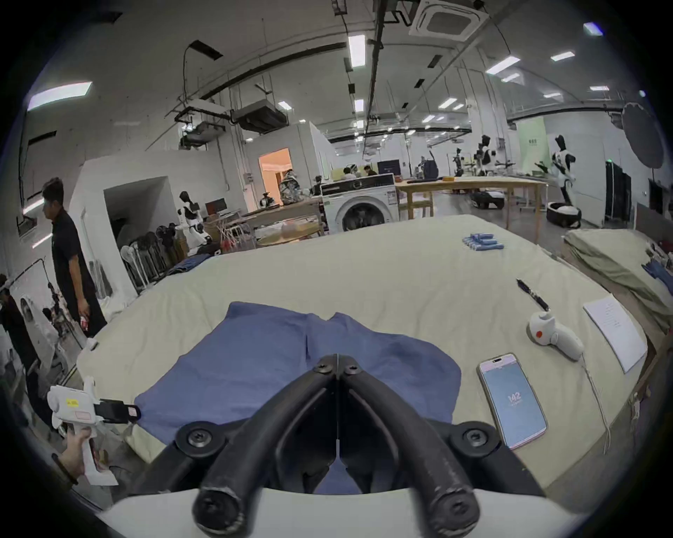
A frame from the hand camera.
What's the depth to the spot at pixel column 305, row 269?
0.730 metres

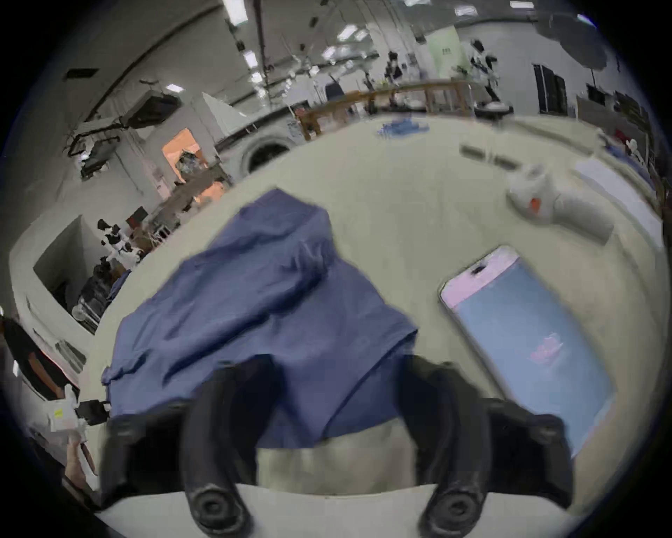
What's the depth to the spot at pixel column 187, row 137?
3.879 metres

